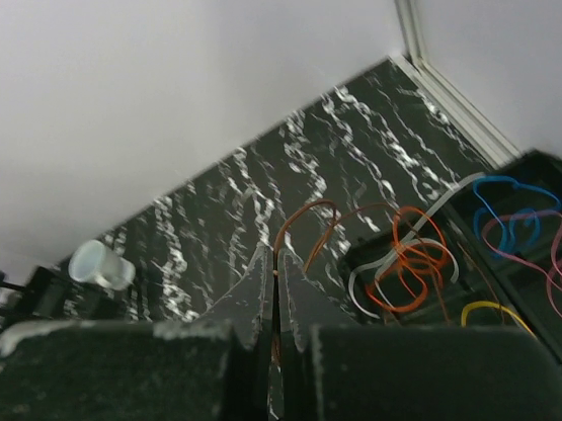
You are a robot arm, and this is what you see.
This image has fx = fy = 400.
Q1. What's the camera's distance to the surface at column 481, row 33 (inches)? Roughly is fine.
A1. 22 in

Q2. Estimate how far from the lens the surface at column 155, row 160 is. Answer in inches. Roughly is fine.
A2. 33 in

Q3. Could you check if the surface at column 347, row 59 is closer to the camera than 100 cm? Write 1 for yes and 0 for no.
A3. 1

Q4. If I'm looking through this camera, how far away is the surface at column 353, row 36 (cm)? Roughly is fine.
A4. 76 cm

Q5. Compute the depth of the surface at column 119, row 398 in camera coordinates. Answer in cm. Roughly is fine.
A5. 3 cm

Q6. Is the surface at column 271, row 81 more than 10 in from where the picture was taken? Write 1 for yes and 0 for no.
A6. 1

